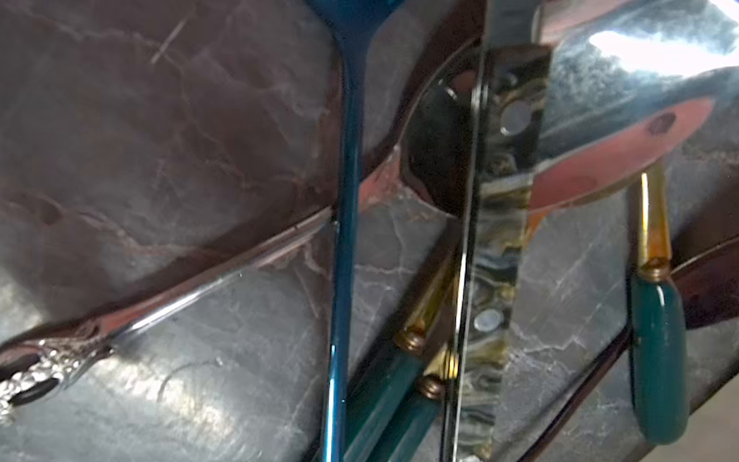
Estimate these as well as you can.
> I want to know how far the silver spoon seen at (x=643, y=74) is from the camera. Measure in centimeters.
11.3 cm
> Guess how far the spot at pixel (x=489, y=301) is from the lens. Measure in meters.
0.126 m
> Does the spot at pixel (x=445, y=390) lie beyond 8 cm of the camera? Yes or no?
Yes
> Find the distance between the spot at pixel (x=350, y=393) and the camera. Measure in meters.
0.138 m
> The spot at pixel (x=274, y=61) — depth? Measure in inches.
3.8 in
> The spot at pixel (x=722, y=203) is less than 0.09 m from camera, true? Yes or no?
No
